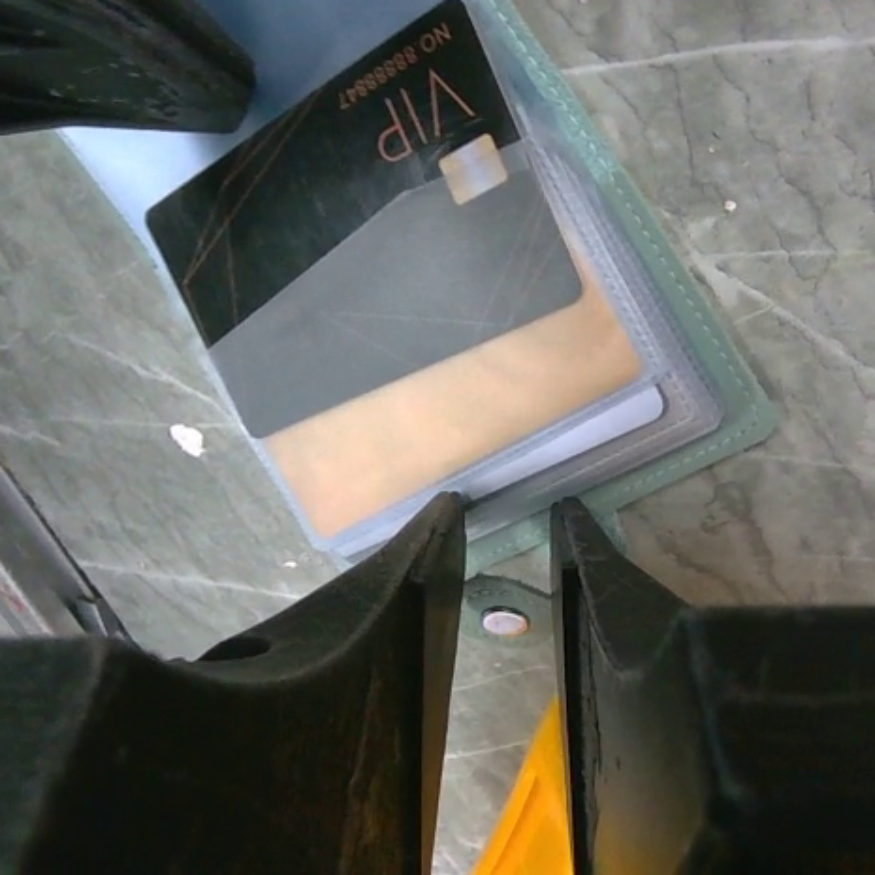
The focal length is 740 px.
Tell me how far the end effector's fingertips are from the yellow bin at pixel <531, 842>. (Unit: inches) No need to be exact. Close to 3 inches.
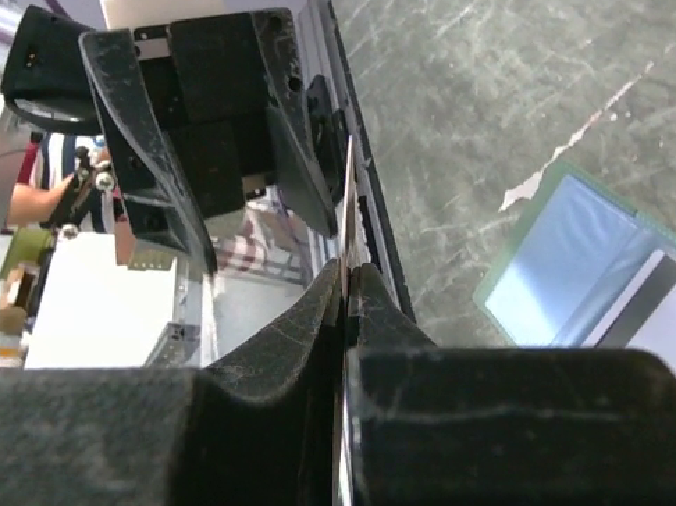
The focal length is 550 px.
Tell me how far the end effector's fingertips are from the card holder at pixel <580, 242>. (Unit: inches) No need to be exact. Close to 7 inches.
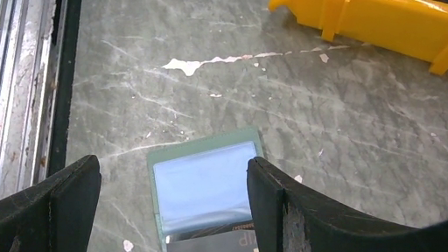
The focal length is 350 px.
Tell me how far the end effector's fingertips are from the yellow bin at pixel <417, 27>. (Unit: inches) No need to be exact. Close to 8 inches.
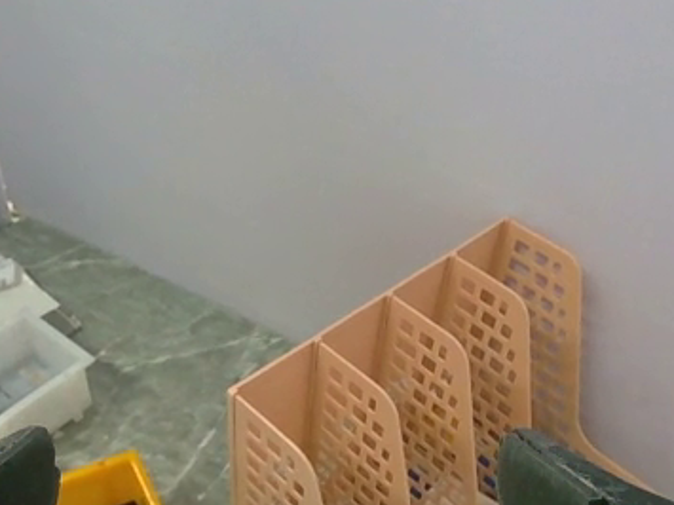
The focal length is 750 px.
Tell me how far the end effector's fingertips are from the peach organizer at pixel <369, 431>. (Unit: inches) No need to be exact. Close to 16 inches.
